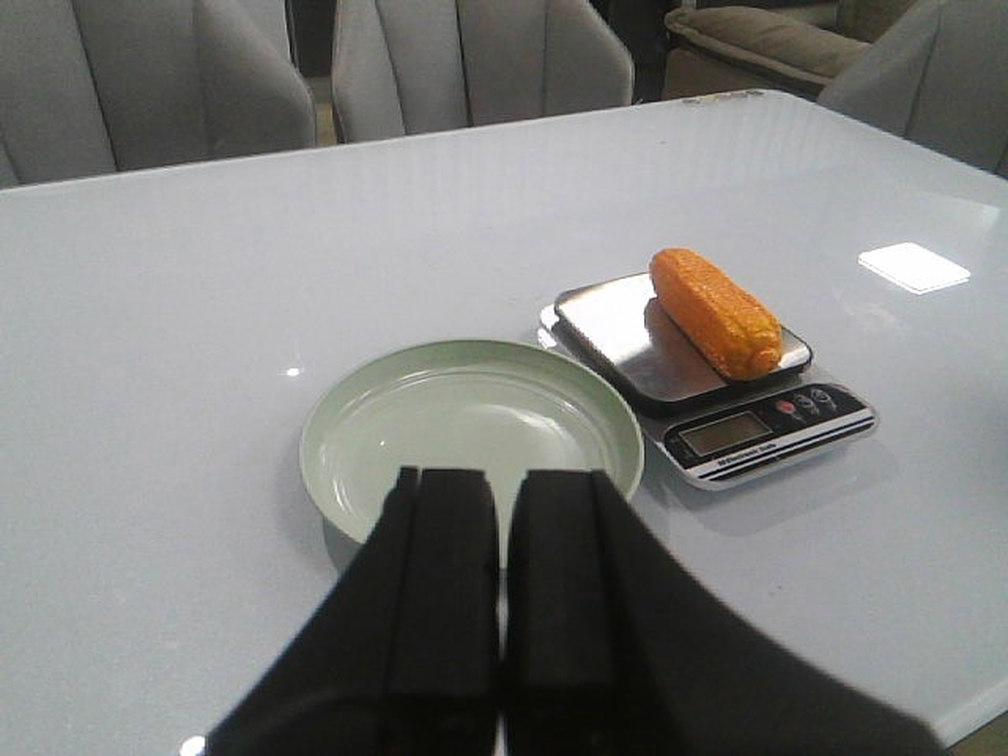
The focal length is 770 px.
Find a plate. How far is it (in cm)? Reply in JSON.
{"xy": [506, 410], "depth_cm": 50.4}
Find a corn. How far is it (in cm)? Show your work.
Location: (722, 318)
Endpoints: (689, 336), (738, 287)
Apparent size = √((738 - 689)² + (336 - 287)²) = 69 px
Actual size ≈ 4.5 cm
Depth = focal length × actual size / apparent size = 770 × 4.5 / 69 = 50.2 cm
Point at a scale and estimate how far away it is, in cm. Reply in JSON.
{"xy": [726, 432], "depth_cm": 46.7}
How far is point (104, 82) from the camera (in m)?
1.029
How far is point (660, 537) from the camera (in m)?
0.429
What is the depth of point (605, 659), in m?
0.080
